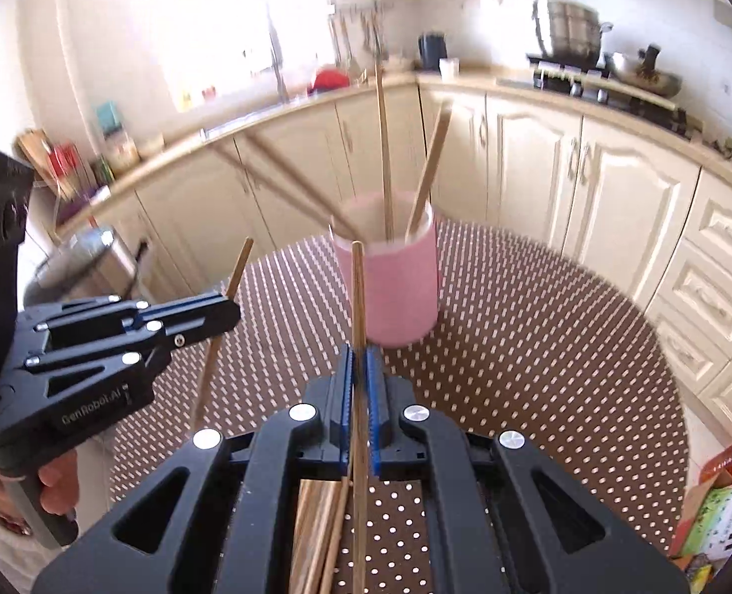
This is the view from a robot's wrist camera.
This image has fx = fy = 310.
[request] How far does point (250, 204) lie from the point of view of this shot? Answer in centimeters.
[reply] 117.2 centimeters
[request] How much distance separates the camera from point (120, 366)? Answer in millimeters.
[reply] 83 millimeters
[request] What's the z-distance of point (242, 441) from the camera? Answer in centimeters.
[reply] 7.5 centimeters
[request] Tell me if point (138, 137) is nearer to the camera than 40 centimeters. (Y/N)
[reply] N
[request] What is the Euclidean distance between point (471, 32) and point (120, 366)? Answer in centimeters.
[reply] 205.6 centimeters
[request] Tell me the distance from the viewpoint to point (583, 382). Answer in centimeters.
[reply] 21.8 centimeters
